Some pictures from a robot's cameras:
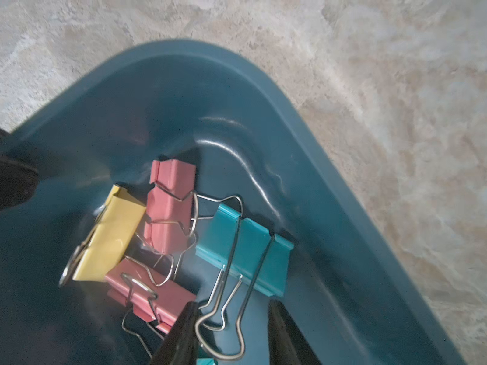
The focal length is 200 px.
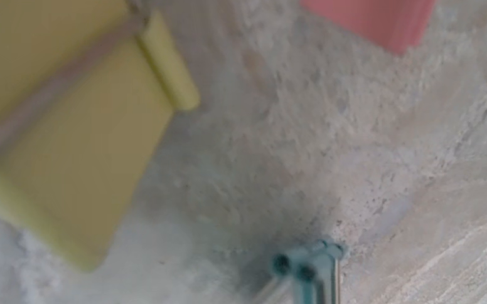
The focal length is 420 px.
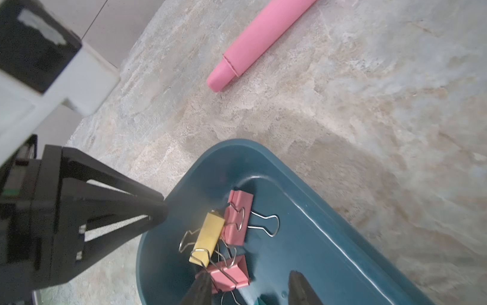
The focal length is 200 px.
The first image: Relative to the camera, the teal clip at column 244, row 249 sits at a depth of 12 centimeters.
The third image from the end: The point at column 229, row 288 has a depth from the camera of 13 centimeters.
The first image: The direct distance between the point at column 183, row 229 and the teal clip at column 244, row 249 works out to 4 centimeters.
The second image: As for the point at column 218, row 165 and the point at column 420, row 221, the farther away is the point at column 420, row 221.
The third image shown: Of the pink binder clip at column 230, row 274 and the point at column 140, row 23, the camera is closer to the pink binder clip at column 230, row 274.
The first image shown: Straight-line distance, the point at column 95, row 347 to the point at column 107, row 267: 5 centimeters.
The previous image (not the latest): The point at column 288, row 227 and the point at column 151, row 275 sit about 3 centimeters from each other.
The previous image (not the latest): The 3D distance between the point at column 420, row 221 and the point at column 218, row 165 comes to 8 centimeters.
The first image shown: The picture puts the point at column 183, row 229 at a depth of 13 centimeters.
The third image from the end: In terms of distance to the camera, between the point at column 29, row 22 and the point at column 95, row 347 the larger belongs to the point at column 29, row 22.
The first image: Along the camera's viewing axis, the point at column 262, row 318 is 13 centimeters out.
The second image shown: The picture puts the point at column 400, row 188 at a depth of 12 centimeters.
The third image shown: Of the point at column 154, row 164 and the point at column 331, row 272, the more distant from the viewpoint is the point at column 154, row 164.
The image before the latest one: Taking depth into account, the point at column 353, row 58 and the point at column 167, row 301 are 7 centimeters apart.
